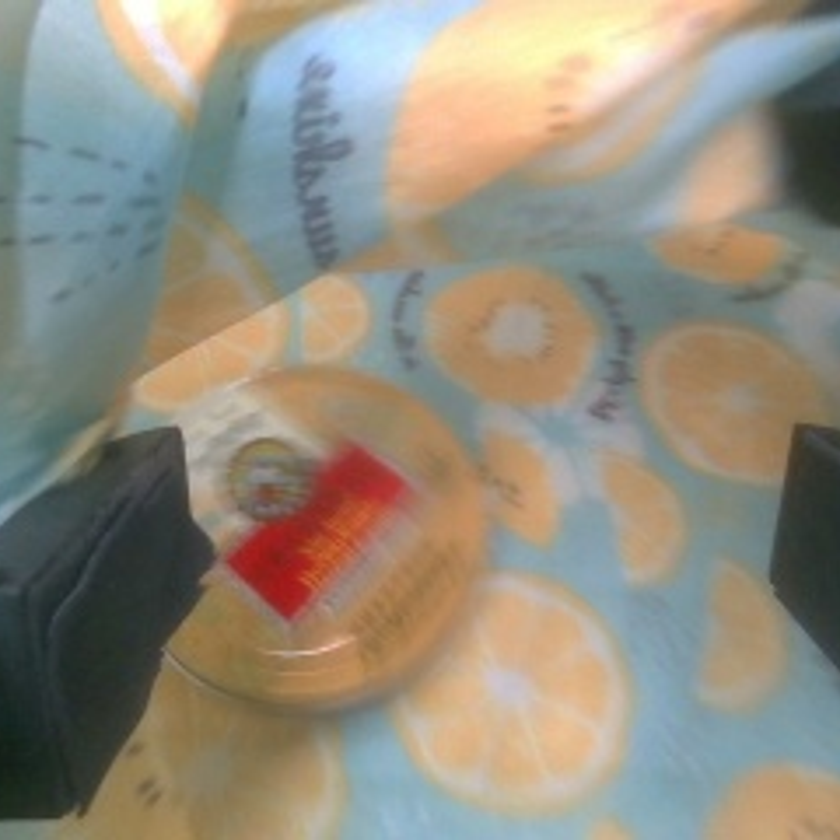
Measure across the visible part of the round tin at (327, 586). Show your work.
Actual size ≈ 7.9 cm
Opposite edges: (323, 709), (334, 373)
Size in the image = √((334 - 323)² + (709 - 373)²) = 336 px
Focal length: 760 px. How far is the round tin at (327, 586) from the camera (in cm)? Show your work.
Depth = focal length · actual size / size in the image = 760 · 7.9 / 336 = 17.9 cm
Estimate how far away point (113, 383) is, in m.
0.088
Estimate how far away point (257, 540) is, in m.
0.165
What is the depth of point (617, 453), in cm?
18.7
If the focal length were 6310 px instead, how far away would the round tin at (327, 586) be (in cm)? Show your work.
Depth = focal length · actual size / size in the image = 6310 · 7.9 / 336 = 148.4 cm
